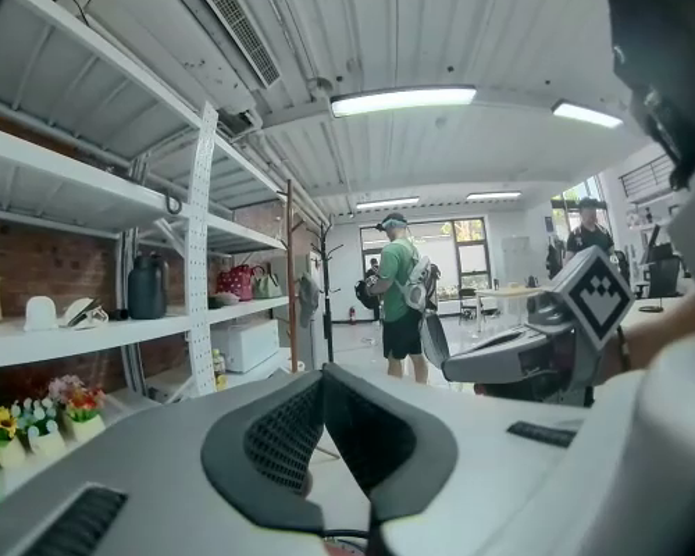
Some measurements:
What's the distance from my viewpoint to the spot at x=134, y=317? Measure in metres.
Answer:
About 0.467 metres.
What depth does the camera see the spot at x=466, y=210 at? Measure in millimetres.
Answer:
About 5196 millimetres.
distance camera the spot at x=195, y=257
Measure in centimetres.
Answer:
About 67.0 centimetres.
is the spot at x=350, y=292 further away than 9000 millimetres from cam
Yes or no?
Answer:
No.
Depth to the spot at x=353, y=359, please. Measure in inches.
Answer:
About 115.1 inches.
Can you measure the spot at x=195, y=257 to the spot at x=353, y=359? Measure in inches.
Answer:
About 104.7 inches.
